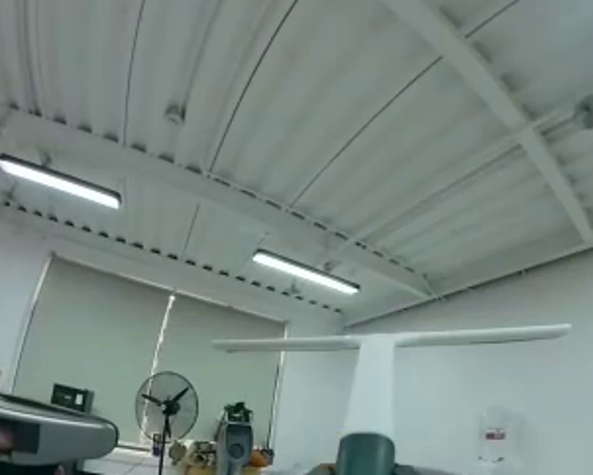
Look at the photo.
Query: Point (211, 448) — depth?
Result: 299.9 cm.
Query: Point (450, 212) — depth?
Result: 225.3 cm.
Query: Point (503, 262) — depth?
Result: 241.0 cm.
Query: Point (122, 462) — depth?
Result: 263.1 cm.
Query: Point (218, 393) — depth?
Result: 360.0 cm.
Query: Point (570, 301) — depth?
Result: 179.7 cm.
